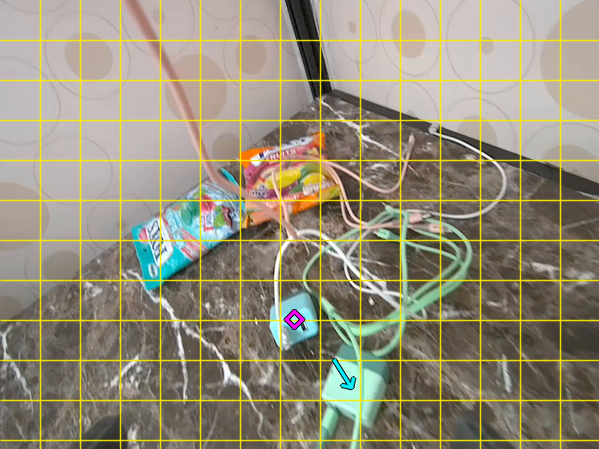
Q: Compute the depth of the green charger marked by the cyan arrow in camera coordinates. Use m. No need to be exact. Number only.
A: 0.28
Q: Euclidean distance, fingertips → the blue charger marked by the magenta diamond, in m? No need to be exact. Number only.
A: 0.24
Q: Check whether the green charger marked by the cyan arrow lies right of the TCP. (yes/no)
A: Yes.
